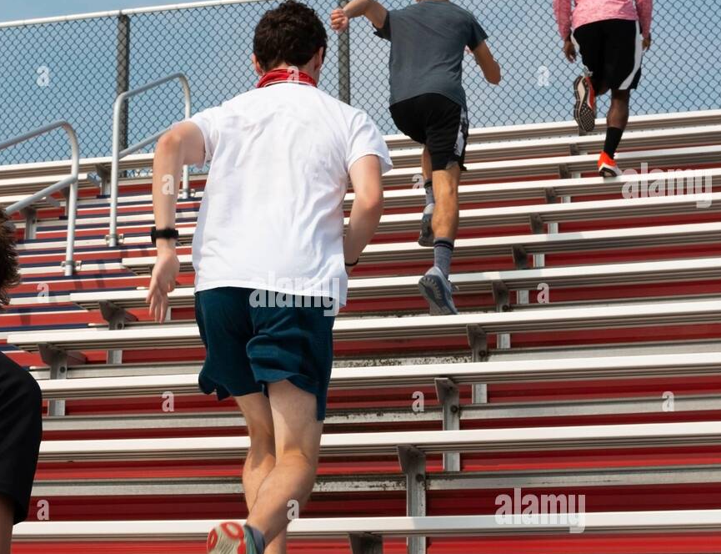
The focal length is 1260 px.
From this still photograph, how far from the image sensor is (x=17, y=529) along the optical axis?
3.50 m

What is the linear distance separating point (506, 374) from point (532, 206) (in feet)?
6.46

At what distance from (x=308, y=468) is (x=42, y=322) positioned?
322 centimetres

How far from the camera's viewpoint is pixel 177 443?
153 inches

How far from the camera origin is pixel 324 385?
112 inches

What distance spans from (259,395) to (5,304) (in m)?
1.24

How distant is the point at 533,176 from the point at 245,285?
4.34m

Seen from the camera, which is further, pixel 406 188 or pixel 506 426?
pixel 406 188

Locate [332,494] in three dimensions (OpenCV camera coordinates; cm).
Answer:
(-9, 68, 389)

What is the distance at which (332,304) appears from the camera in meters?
2.86

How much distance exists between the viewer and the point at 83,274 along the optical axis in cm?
603

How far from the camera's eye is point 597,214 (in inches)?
233

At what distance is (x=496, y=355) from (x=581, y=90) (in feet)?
6.90

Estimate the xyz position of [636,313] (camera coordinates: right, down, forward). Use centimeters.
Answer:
(96, 13, 444)

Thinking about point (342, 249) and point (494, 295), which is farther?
point (494, 295)

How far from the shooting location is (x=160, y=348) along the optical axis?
4.87 metres

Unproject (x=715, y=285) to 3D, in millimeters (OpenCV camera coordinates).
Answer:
(1391, 36, 5021)

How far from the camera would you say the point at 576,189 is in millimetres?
6312

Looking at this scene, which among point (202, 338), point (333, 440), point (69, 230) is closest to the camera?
point (202, 338)

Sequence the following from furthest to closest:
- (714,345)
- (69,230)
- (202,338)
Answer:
(69,230)
(714,345)
(202,338)

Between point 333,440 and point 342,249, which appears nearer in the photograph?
point 342,249

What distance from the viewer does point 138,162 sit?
26.5 ft

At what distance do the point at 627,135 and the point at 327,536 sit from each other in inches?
175
